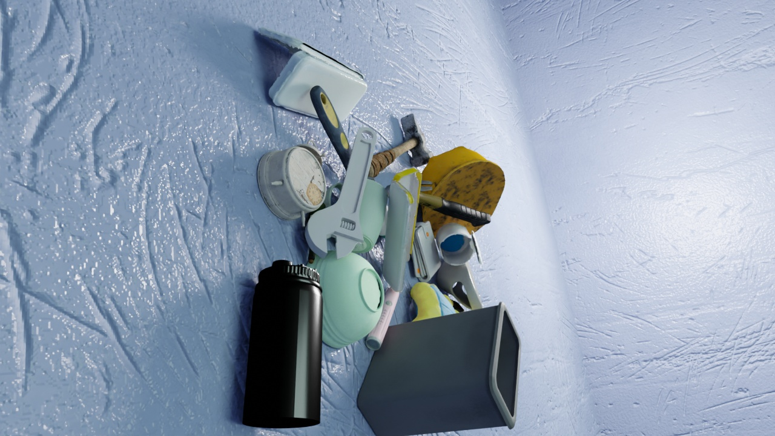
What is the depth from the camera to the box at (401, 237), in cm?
97.5
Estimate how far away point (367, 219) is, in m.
0.865
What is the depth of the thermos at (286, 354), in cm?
66.7
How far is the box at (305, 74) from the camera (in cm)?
92.2
